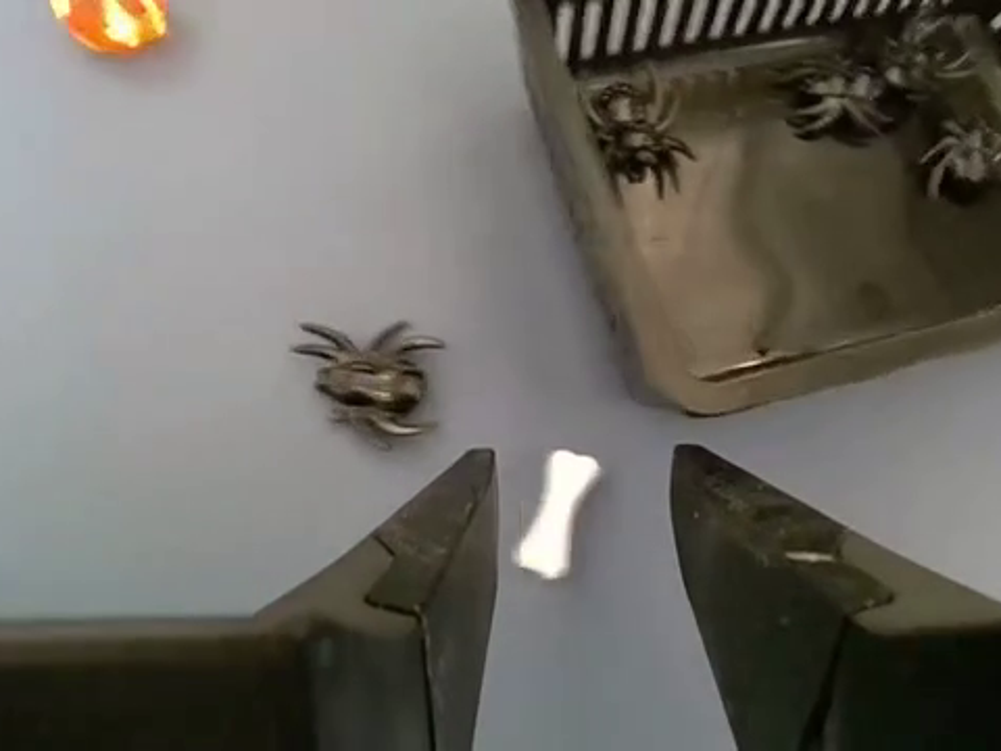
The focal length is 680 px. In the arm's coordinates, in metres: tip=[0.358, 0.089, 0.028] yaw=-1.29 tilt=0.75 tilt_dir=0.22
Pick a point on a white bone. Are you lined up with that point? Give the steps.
White bone: at (557, 512)
Spot straight below the gripper: (559, 522)
Error right in the image ≈ 0.001 m
Error up in the image ≈ 0.002 m
Image right, in the arm's axes = (cos(yaw), sin(yaw)) = (cos(-1.29), sin(-1.29)) = (0.277, -0.961)
Image up, in the arm's axes = (-sin(yaw), cos(yaw)) = (0.961, 0.277)
Move = error right × image right + error up × image up = 0.001 × (0.277, -0.961) + 0.002 × (0.961, 0.277) = (0.002, 0.000) m
Target = tip + move = (0.358, 0.089) + (0.002, 0.000) = (0.360, 0.089) m
Distance to move = √(0.002² + 0.000²) = 0.002 m
Lined up (within 0.02 m)? 0.002 < 0.02, so yes
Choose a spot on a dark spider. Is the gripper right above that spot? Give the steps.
Dark spider: at (370, 372)
Spot straight below the gripper: (559, 522)
Error right in the image ≈ -0.039 m
Error up in the image ≈ 0.030 m
Image right, in the arm's axes = (cos(yaw), sin(yaw)) = (cos(-1.29), sin(-1.29)) = (0.277, -0.961)
Image up, in the arm's axes = (-sin(yaw), cos(yaw)) = (0.961, 0.277)
Move = error right × image right + error up × image up = -0.039 × (0.277, -0.961) + 0.030 × (0.961, 0.277) = (0.018, 0.046) m
Target = tip + move = (0.358, 0.089) + (0.018, 0.046) = (0.376, 0.135) m
Distance to move = √(0.018² + 0.046²) = 0.049 m
Lined up (within 0.02 m)? 0.049 ≥ 0.02, so no
